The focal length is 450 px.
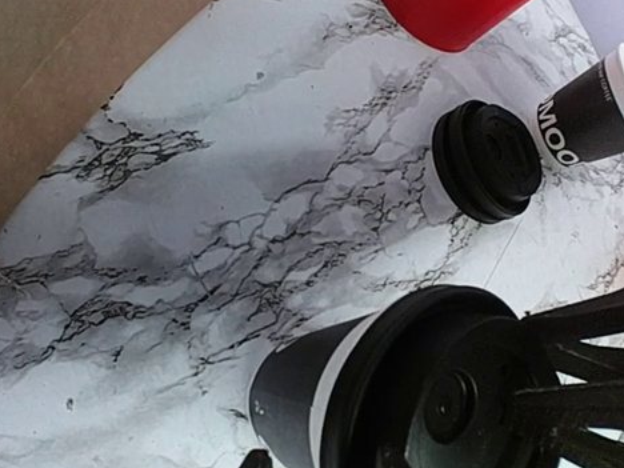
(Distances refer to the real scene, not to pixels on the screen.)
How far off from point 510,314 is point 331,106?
0.176 m

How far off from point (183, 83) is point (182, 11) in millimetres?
42

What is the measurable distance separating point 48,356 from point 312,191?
0.525 ft

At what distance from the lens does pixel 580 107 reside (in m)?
0.307

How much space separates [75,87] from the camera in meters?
0.170

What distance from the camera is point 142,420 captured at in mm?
182

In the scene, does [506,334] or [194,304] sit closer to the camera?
[506,334]

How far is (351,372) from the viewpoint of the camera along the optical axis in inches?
4.20

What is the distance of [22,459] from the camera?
0.501 feet

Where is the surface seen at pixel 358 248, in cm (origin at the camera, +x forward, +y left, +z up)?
(25.3, -2.6, -0.8)

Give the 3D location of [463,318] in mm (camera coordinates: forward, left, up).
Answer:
(117, -41, -23)

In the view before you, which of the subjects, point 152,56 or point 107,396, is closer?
point 107,396

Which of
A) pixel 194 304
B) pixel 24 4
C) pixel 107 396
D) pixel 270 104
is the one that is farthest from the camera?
pixel 270 104

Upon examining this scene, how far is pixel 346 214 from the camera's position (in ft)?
0.835

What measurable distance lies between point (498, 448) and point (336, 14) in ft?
0.928

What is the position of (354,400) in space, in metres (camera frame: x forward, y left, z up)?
(0.103, -0.010, -0.040)

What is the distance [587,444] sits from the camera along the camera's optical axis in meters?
0.106

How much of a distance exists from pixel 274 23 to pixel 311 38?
2.7cm

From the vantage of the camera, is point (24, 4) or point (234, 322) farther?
point (234, 322)

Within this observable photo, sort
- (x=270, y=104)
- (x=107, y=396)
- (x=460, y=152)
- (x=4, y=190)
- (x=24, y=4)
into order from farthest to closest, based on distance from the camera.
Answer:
(x=460, y=152) → (x=270, y=104) → (x=107, y=396) → (x=4, y=190) → (x=24, y=4)

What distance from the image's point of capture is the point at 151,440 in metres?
0.182

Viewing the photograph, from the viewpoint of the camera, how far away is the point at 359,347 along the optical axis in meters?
0.111

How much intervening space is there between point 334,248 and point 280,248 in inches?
1.24
